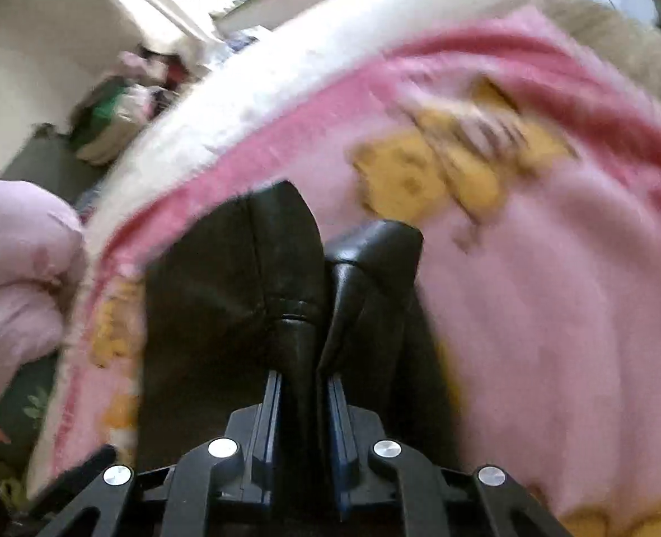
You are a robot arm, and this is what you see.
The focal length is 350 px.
Is the surface at (137, 218) farther from the camera than the surface at (416, 377), or is it the other way around? -> It's the surface at (137, 218).
Is the surface at (558, 105) farther from the camera than the surface at (336, 382), or is it the other way around? -> It's the surface at (558, 105).
Is the surface at (90, 198) farther from the camera than the surface at (351, 217), or is it the other way around? -> It's the surface at (90, 198).
Please report the distance between the lens and the surface at (312, 380). Measure in inches. -> Depth: 4.1 inches.
What's the length of the vector from the surface at (351, 217) to the surface at (137, 218) (inches)? -> About 22.3 inches.
How far from the surface at (90, 198) is the surface at (312, 380) (inches)? -> Somewhere around 76.2 inches.
What distance is there between the surface at (336, 382) and the surface at (416, 377) (inches)? -> ~4.2 inches
